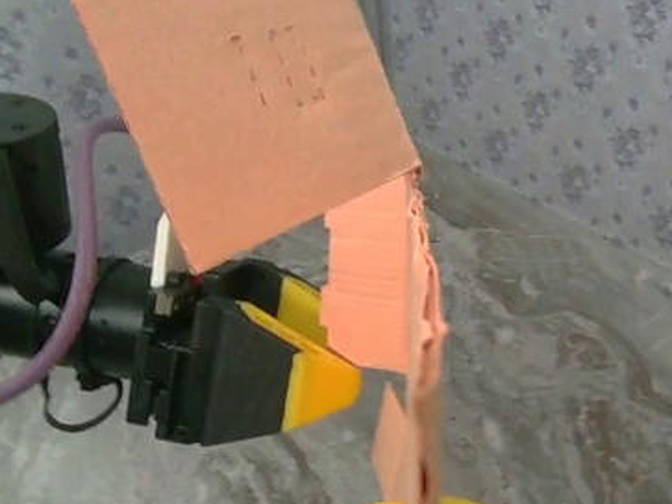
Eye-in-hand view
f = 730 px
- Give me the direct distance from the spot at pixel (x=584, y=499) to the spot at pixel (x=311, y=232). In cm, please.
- 41.6 cm
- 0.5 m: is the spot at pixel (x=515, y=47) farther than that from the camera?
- yes
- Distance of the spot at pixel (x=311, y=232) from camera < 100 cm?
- yes
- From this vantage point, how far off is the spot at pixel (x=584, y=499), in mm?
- 494 mm
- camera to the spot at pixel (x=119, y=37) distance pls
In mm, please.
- 95 mm
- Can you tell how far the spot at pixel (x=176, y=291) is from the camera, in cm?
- 32.9 cm
